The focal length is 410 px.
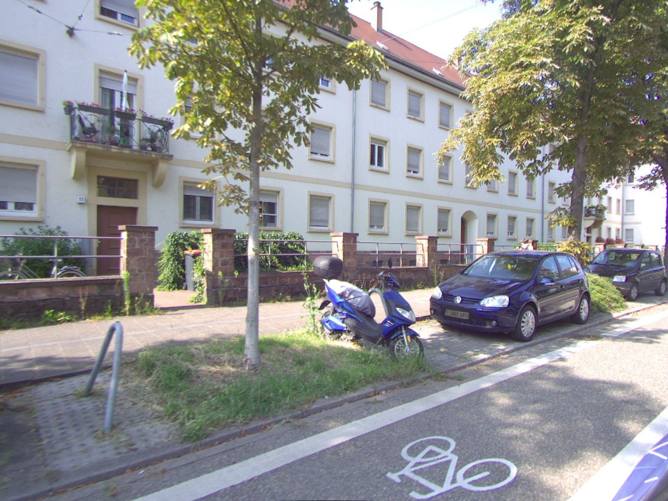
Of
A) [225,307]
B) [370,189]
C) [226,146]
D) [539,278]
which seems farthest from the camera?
[370,189]

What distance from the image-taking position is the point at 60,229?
39.1ft

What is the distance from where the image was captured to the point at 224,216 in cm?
1518

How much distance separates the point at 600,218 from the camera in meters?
38.6

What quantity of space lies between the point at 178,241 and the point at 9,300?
4.96 meters

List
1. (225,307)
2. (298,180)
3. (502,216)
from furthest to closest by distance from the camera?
(502,216)
(298,180)
(225,307)

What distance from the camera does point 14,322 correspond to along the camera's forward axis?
6.43 meters

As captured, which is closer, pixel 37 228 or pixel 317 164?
pixel 37 228

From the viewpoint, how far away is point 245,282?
9.14 metres

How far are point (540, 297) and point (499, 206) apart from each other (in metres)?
22.1

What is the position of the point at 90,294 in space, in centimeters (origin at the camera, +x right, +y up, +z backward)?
(-424, -73, -718)

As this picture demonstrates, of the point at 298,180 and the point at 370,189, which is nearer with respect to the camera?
the point at 298,180

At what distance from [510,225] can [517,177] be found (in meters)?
3.43

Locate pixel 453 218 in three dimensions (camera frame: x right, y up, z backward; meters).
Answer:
(7.02, 1.81, -24.36)

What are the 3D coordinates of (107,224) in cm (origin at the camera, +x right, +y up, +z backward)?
(-711, 78, -1291)

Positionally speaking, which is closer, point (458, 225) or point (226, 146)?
point (226, 146)

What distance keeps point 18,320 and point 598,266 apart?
48.9ft

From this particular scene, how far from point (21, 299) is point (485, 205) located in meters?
25.1

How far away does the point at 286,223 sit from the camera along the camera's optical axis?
1691cm

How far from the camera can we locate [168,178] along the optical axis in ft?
45.3

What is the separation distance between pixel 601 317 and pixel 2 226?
15156 millimetres

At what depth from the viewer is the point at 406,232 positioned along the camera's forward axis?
21.6 m

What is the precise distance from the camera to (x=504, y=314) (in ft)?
22.1
